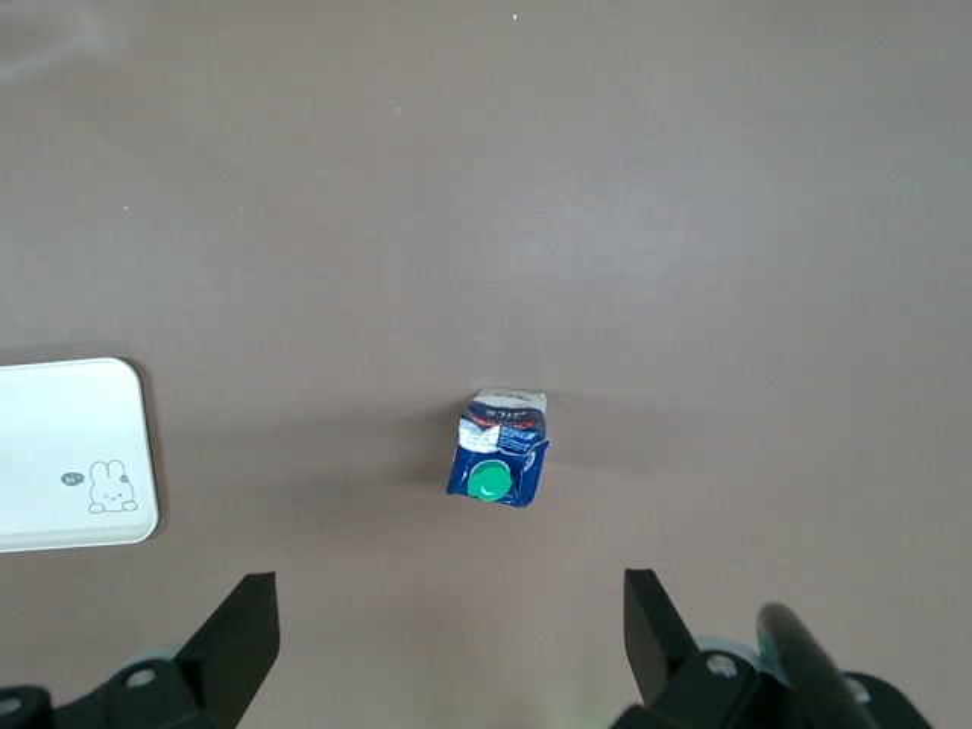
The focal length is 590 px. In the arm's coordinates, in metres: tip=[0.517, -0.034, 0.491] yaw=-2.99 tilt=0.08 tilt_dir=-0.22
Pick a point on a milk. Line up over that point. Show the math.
Milk: pixel (500, 457)
Going straight down, the gripper lands at: (509, 381)
Gap right in the picture ~ -0.001 m
Gap up in the picture ~ -0.038 m
Picture right, in the arm's axes = (cos(yaw), sin(yaw)) = (cos(-2.99), sin(-2.99)) = (-0.989, -0.151)
Picture up, in the arm's axes = (-sin(yaw), cos(yaw)) = (0.151, -0.989)
Move = gap right * picture right + gap up * picture up = -0.001 * (-0.989, -0.151) + (-0.038) * (0.151, -0.989) = (-0.005, 0.038) m
Goal = tip + move = (0.517, -0.034) + (-0.005, 0.038) = (0.512, 0.004) m
Length of the move = sqrt((-0.005)**2 + 0.038**2) = 0.038 m
Already lined up (within 0.02 m)? 0.038 >= 0.02, so no
